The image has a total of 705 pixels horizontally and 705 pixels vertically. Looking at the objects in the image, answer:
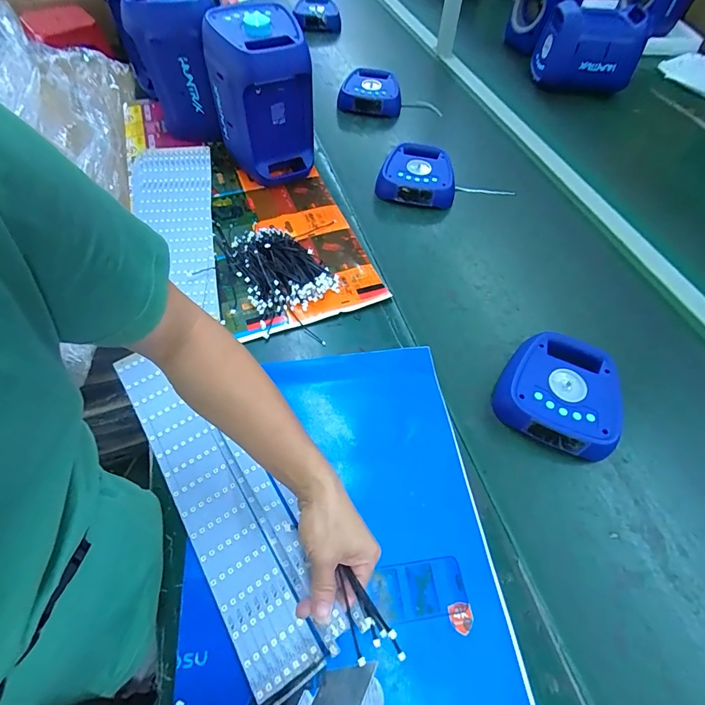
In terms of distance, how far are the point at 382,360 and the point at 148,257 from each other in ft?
1.155

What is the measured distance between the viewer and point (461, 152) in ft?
3.108

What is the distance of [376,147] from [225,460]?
0.734 m

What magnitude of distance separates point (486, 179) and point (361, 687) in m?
0.996

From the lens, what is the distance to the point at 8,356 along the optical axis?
0.202m

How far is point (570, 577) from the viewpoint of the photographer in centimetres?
44.5

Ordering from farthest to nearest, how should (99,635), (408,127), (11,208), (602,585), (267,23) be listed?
(408,127), (267,23), (602,585), (99,635), (11,208)

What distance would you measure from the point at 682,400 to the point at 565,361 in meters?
0.192

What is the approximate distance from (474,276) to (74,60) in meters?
1.192

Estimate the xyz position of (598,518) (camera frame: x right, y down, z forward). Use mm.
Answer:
(305, 206, 483)

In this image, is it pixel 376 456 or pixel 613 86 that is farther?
pixel 613 86

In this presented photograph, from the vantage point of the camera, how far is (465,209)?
80.5 centimetres

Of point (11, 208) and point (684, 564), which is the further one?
point (684, 564)

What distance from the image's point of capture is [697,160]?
94.2 centimetres

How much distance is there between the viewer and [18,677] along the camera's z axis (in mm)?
255

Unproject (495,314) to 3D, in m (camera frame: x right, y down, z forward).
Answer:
(0.242, -0.064, 0.658)

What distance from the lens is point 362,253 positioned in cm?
69.8

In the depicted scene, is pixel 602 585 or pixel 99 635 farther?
pixel 602 585

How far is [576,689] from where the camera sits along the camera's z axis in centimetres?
38.6

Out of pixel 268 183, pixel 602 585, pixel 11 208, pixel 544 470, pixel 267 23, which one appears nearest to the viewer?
pixel 11 208

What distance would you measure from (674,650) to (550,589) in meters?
0.129

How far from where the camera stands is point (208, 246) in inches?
26.87

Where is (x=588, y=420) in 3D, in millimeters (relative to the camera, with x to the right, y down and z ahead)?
(310, 89, 511)
